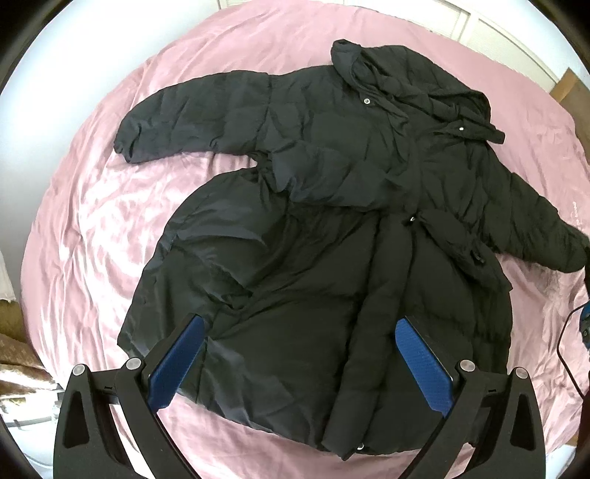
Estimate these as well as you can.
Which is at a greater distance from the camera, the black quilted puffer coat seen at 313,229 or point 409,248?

The black quilted puffer coat seen at 313,229.

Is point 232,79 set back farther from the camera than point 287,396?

Yes.

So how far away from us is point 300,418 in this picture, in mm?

Around 194mm.

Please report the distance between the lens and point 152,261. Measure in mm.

Around 261mm.

